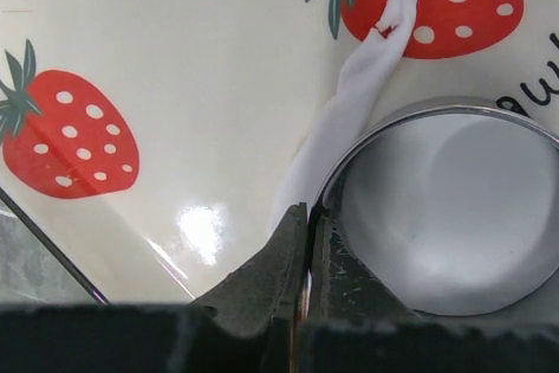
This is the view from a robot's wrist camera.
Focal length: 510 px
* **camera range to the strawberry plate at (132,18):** 17.1 centimetres
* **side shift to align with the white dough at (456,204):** 4.2 centimetres right
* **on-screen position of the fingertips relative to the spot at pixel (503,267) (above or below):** Above
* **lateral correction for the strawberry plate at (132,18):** Left
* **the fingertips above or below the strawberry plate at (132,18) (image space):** Below
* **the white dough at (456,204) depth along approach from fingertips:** 0.9 centimetres
